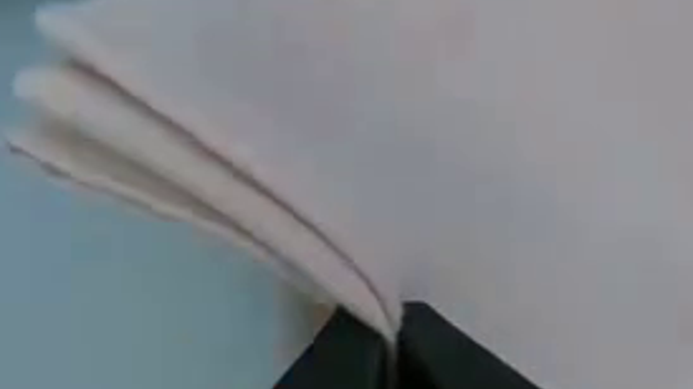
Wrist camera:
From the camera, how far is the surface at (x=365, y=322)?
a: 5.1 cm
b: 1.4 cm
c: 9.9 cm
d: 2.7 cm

c

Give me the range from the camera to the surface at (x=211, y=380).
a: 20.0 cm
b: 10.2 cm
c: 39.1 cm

a

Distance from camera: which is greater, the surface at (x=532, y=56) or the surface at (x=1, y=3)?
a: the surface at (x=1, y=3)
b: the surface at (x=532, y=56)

a

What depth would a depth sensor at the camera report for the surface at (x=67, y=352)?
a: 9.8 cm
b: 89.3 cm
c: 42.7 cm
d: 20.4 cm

d

